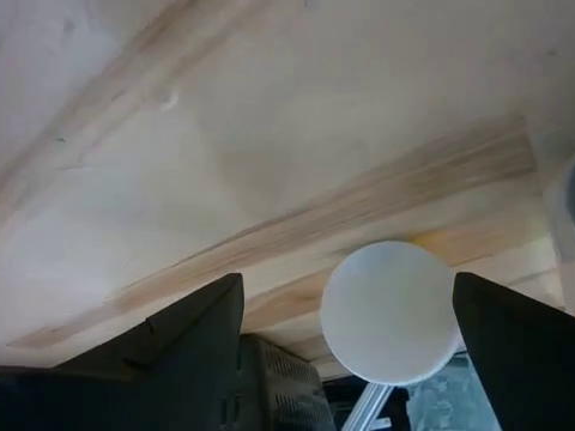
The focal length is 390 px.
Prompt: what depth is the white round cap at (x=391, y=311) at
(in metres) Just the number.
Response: 0.119

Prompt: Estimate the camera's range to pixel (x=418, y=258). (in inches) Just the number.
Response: 4.8

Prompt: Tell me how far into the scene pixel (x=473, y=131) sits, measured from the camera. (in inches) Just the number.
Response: 3.4

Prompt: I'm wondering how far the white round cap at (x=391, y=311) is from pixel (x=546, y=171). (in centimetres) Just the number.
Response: 6.0

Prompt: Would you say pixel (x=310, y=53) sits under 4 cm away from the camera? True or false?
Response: False

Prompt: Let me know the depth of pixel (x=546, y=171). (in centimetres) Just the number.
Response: 10.2

